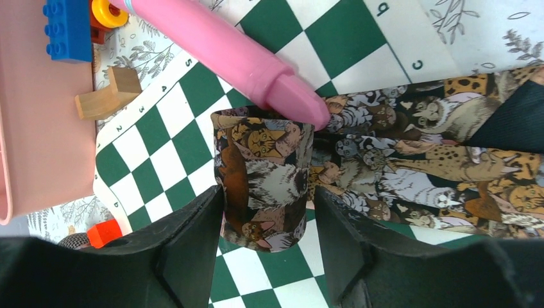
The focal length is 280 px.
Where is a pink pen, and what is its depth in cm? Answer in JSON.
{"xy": [250, 67], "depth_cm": 16.1}
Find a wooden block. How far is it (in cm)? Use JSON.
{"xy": [101, 102], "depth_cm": 27.6}
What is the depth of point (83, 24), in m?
0.240
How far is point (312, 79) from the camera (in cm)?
17.5
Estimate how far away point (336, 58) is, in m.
0.166
